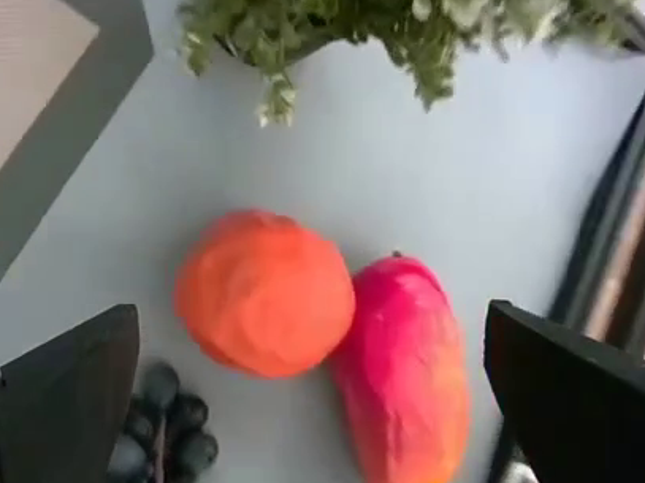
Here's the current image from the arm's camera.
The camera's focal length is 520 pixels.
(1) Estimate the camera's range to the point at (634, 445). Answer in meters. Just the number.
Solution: 0.072
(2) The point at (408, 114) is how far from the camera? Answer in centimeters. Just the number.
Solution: 29.9
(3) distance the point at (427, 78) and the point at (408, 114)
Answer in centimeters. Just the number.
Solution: 14.5
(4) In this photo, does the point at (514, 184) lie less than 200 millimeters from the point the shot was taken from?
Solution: No.
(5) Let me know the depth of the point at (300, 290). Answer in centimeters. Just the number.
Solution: 19.9
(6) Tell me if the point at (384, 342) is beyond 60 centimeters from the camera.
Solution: No.
